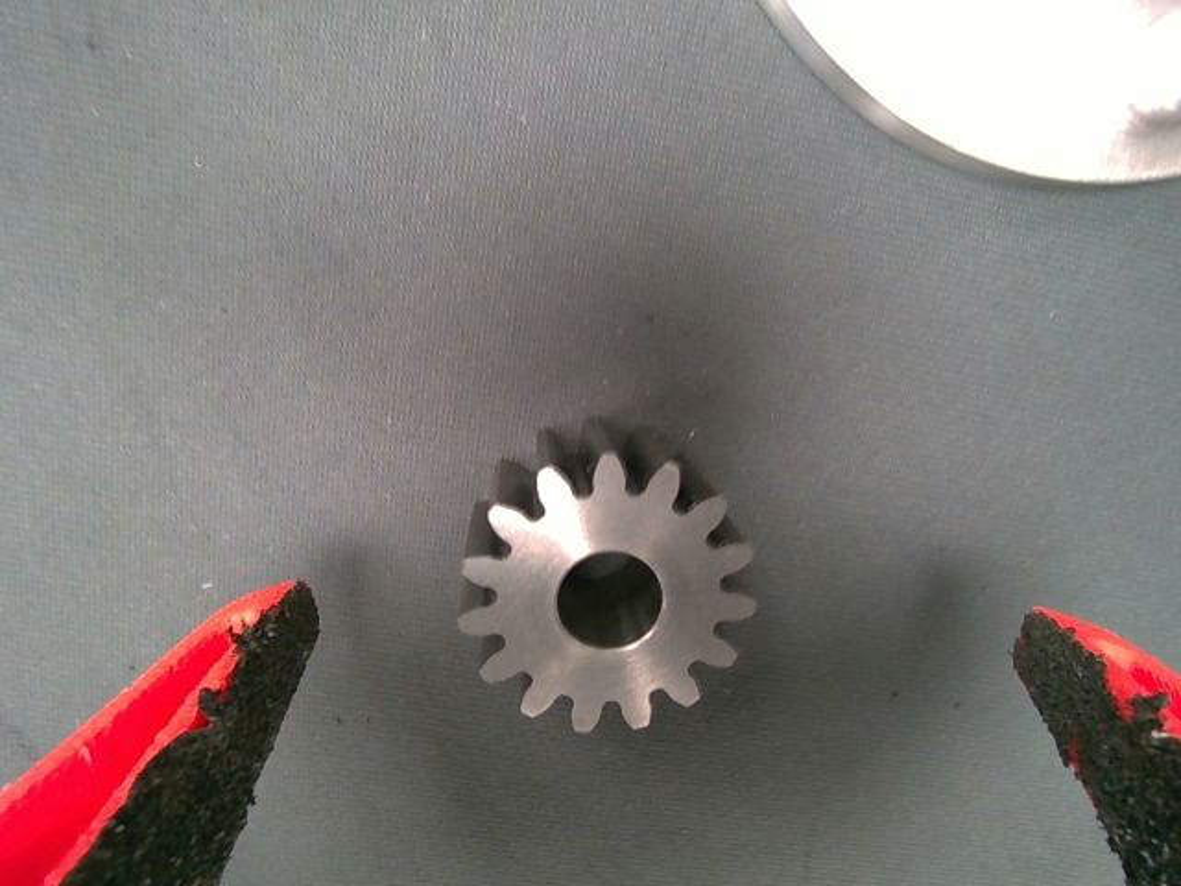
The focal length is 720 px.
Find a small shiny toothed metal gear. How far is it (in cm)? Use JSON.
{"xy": [633, 632], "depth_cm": 9.9}
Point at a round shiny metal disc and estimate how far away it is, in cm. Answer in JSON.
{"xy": [1060, 91], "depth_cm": 10.1}
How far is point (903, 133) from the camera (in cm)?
10.5
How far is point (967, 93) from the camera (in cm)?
10.0
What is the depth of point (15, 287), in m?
0.099
